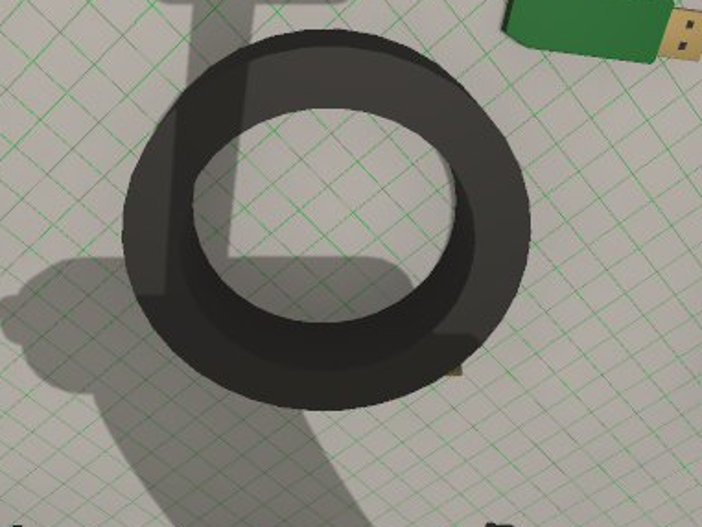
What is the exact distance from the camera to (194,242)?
18.7 cm

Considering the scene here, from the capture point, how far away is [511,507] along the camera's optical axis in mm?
254

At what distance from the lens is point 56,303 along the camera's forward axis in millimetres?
200

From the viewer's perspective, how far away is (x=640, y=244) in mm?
203

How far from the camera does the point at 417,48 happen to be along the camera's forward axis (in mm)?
170

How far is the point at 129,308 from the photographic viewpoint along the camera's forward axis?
203 millimetres

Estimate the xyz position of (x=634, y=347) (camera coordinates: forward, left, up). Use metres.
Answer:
(0.221, -0.091, -0.026)

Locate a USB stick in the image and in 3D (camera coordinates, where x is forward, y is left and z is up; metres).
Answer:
(603,23), at (0.163, -0.062, 0.060)

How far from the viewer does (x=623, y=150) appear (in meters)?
0.19

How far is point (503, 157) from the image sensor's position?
160 mm
